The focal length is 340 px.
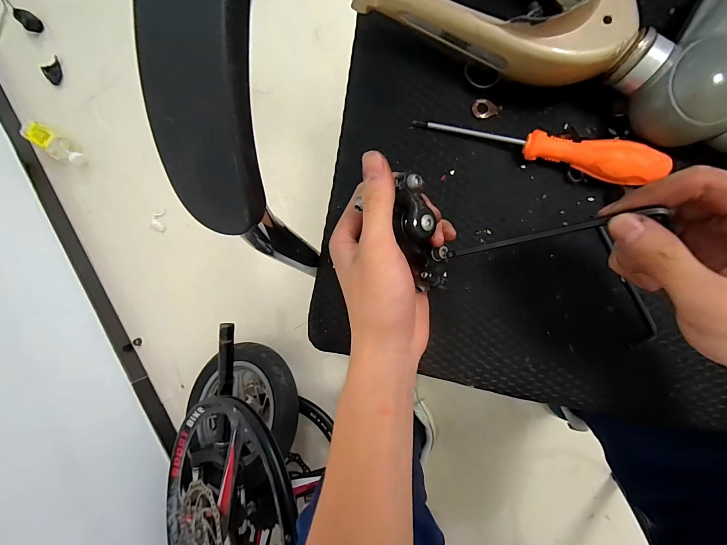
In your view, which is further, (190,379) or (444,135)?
(190,379)

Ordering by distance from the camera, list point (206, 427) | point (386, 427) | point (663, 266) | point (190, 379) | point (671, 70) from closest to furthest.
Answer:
point (663, 266), point (386, 427), point (671, 70), point (206, 427), point (190, 379)

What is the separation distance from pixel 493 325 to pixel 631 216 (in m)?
0.143

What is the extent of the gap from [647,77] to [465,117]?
12.9 centimetres

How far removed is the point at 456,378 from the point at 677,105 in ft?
0.869

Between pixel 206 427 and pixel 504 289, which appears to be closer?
pixel 504 289

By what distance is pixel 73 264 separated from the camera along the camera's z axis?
0.854 metres

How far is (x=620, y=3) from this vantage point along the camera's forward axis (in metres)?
0.246

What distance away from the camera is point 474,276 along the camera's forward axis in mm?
301

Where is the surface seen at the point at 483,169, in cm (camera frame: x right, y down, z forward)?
(10.7, -9.3, 30.6)

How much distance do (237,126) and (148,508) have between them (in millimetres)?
885

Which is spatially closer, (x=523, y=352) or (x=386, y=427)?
(x=386, y=427)

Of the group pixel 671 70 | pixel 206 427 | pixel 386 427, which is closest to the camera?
pixel 386 427

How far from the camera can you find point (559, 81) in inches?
10.65

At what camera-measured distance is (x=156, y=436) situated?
0.805m

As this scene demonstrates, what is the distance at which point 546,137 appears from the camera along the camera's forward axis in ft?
0.926

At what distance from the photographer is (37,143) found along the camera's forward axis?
0.854 m

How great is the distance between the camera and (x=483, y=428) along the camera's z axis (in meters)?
0.767

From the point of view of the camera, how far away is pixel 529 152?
0.287m

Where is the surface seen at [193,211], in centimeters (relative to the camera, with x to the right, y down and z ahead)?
(-9.1, -3.3, 18.0)

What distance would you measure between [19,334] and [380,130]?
0.807 meters

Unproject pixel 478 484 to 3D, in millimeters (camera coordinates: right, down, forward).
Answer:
(249, 463, 755)

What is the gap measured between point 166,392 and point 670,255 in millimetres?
1010
